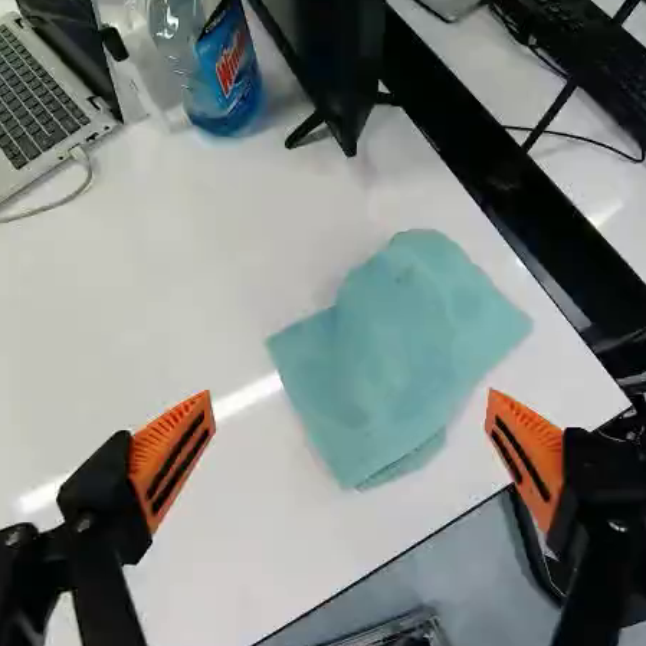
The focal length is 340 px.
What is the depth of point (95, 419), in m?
0.317
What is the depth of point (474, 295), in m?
0.337
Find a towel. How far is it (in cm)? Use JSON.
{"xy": [399, 348], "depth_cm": 31.8}
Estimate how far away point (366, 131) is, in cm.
42.1
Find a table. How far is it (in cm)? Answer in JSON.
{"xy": [131, 301], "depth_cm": 35.3}
